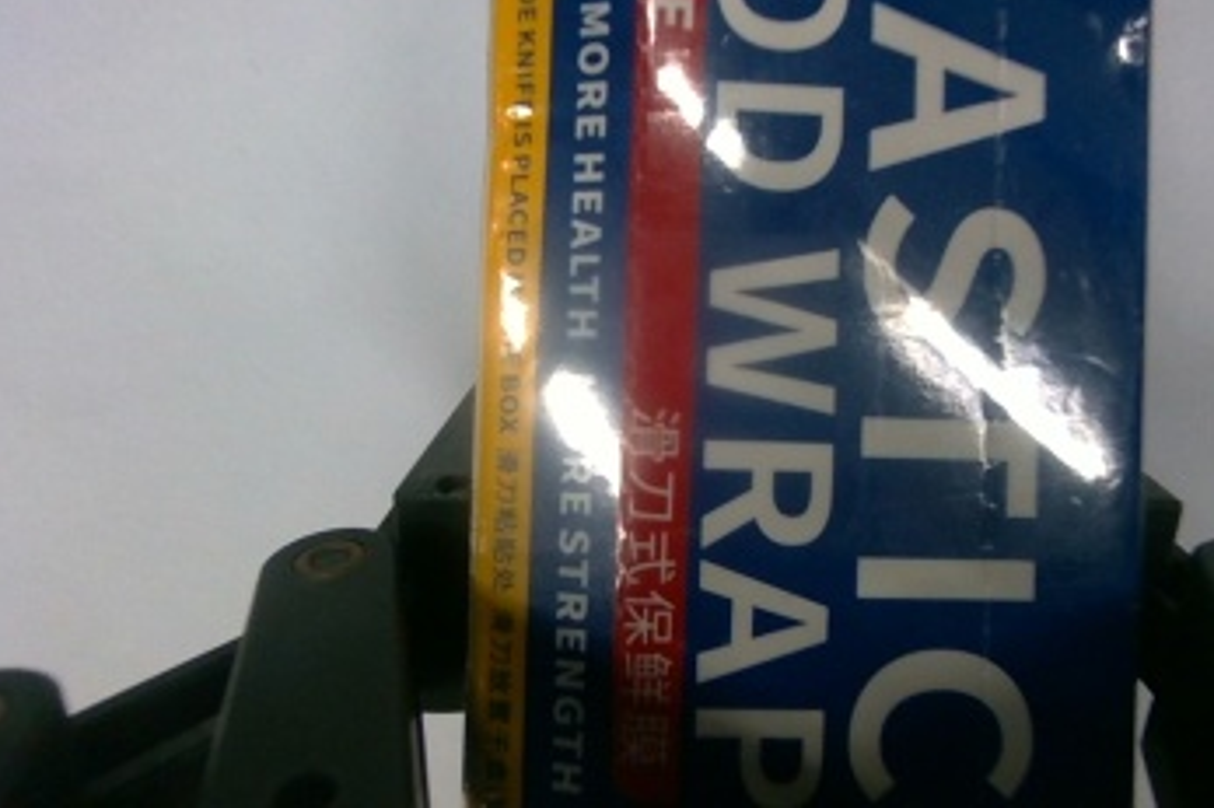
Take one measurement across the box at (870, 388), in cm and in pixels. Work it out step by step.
True span ≈ 4.8 cm
Endpoints: (481, 388), (1138, 388)
Span in the image = 1138 − 481 = 657 px
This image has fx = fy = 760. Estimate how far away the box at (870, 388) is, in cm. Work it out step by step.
Depth = focal length × true span ÷ span in the image = 760 × 4.8 ÷ 657 = 5.6 cm
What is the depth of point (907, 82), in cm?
5.4
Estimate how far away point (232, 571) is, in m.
0.123
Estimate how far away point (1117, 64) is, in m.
0.055
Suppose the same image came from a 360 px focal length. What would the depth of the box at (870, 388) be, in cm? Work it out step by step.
Depth = focal length × true span ÷ span in the image = 360 × 4.8 ÷ 657 = 2.6 cm
